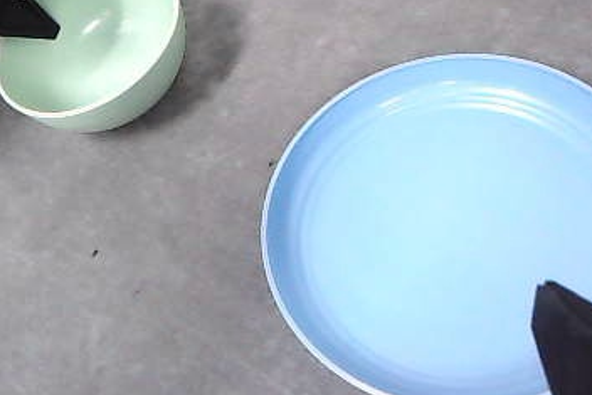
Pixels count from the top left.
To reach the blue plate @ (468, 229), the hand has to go right.
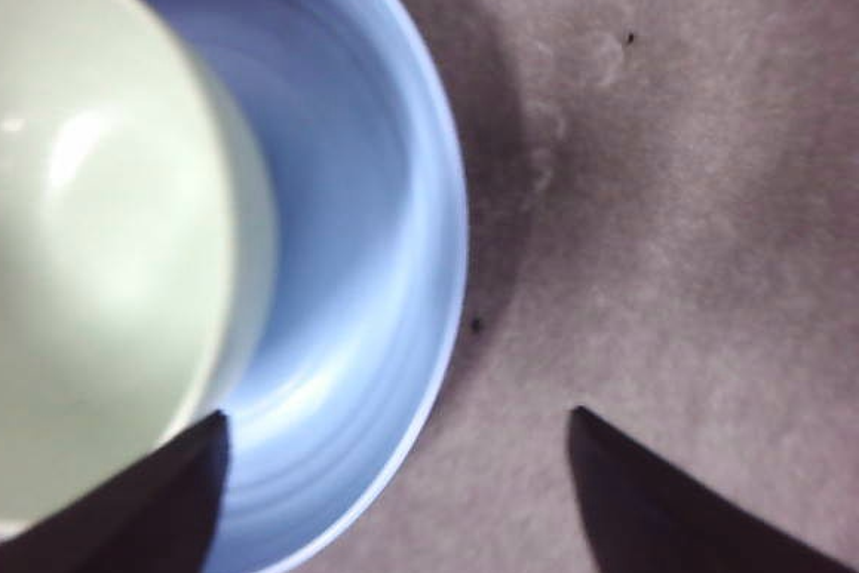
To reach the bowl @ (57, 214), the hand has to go left.
